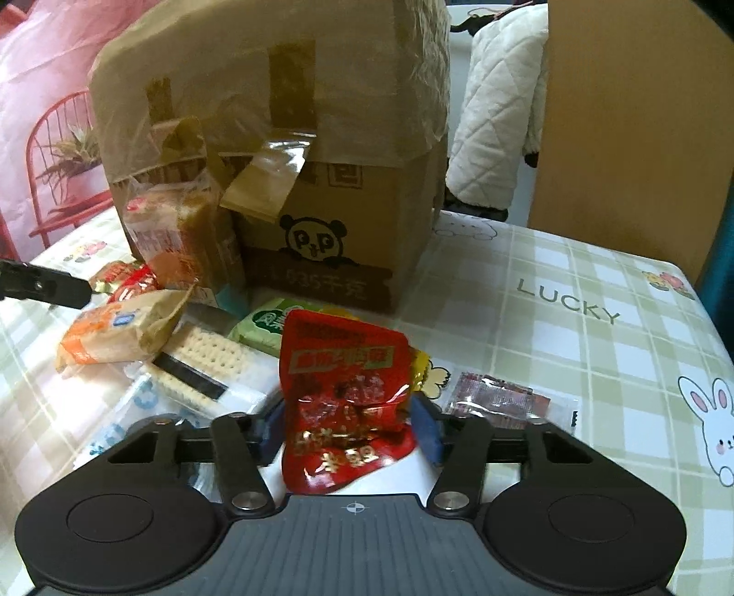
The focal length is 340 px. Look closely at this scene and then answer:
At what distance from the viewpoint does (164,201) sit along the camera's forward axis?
0.614ft

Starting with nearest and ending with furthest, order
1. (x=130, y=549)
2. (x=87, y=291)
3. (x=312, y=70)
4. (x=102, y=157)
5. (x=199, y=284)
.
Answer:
(x=130, y=549) < (x=312, y=70) < (x=87, y=291) < (x=199, y=284) < (x=102, y=157)

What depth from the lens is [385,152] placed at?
0.533ft

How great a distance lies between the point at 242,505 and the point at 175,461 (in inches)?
0.93

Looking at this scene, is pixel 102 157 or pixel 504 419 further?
pixel 102 157

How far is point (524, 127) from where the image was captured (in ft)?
1.827

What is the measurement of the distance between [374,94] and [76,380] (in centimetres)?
27.5

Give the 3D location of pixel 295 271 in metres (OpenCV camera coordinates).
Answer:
(-0.041, -0.036, 0.238)

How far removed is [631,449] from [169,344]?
282 mm

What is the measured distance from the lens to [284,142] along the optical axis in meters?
0.168

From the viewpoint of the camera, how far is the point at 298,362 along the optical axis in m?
0.143

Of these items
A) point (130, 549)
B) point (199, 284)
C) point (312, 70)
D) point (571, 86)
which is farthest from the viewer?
point (571, 86)

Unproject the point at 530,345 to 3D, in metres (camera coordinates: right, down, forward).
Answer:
(0.116, 0.016, 0.205)

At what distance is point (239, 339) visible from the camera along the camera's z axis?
0.669 ft

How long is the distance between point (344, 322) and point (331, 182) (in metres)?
0.088

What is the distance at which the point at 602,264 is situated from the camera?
0.286 m

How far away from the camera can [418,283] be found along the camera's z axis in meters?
0.263

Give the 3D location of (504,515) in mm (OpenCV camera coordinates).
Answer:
(27, 35, 50)

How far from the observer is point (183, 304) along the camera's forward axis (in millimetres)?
197

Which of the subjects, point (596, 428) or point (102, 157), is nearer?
point (596, 428)

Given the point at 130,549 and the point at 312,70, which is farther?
the point at 312,70

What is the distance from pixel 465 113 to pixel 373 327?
2.295ft

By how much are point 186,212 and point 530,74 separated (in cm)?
67.1
